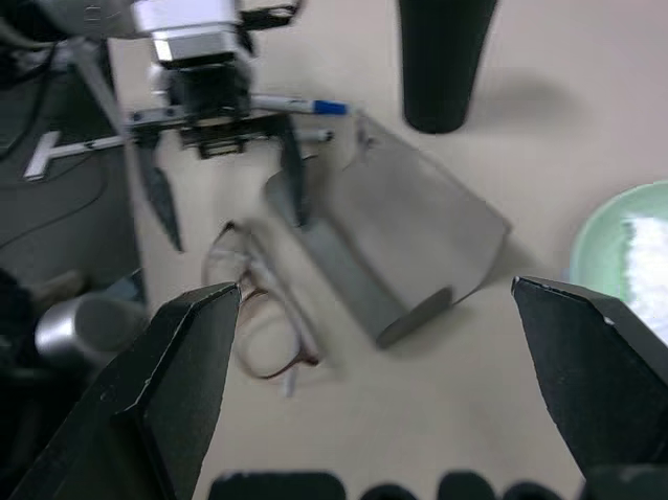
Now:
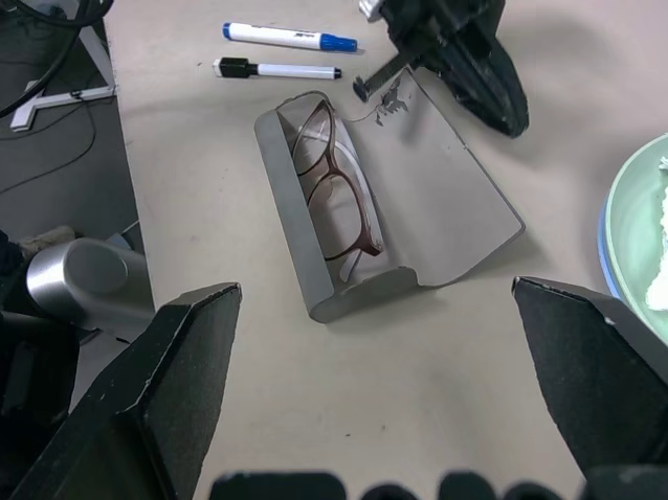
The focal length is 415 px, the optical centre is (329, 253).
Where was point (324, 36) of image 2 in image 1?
[316, 102]
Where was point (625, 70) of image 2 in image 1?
[593, 127]
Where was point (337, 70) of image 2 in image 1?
[329, 133]
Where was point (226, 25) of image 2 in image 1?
hidden
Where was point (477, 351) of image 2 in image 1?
[461, 399]
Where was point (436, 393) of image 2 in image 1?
[423, 440]
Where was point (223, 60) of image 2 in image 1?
hidden
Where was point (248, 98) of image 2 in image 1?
[249, 161]
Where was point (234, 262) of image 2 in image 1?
hidden
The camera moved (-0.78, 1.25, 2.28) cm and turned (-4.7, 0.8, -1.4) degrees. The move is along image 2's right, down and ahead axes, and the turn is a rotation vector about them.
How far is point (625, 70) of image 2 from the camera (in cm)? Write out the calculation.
In image 1: (593, 127)
Lens distortion: small
With the camera's turn undone = (593, 127) rotated by (4.7, -0.8, 1.4) degrees = (596, 97)
Disparity in x = 596 - 625 = -29 px
Pixels from centre = 596 - 329 = 267 px
Depth = (focal length * move right - pixels from centre * move ahead) / disparity = (415 * (-0.78) - 267 * 2.28) / (-29) = (-323.7 - 608.76) / (-29) = -932.46 / (-29) = 32.2 cm
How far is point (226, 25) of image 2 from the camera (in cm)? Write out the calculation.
In image 1: hidden, so can't triangulate
Estimated depth ≈ 37.4 cm
